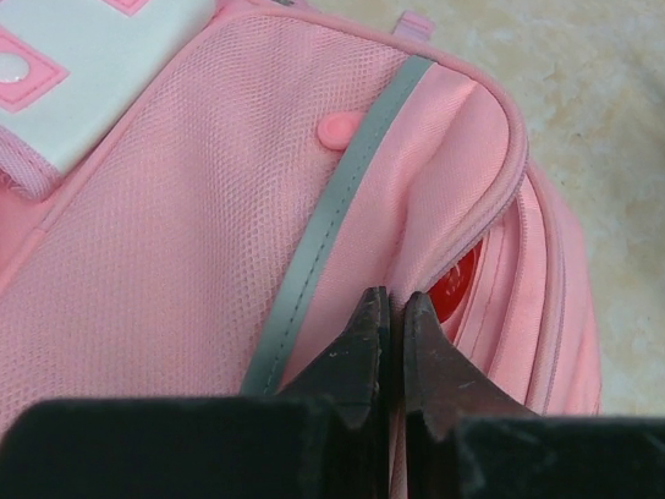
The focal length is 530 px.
Distance of the surface at (150, 261) from the lens? I need it in metres. Roughly is fine.
approx. 0.17 meters
What's the camera's distance to the surface at (209, 360)? I need it in metres. Roughly is fine.
approx. 0.16 meters
Compare the surface at (54, 484) with the surface at (209, 327): which one is closer to the camera?
the surface at (54, 484)
Find the depth of the surface at (367, 363). I need it in metres. Roughly is fine.
approx. 0.09 meters
How much is the distance from the surface at (54, 484) to the surface at (209, 360)? I need it in metres. Roughly is fine.
approx. 0.13 meters
Are the camera and the surface at (416, 204) separated by more than 0.2 meters? (yes/no)
no
Estimate the true distance between the surface at (367, 363) and the surface at (416, 204). I need it in metres. Roughly is fine.
approx. 0.08 meters
What's the straight distance from the surface at (164, 437) over to the surface at (209, 327)? I need it in metres. Roughly is fine.
approx. 0.13 meters
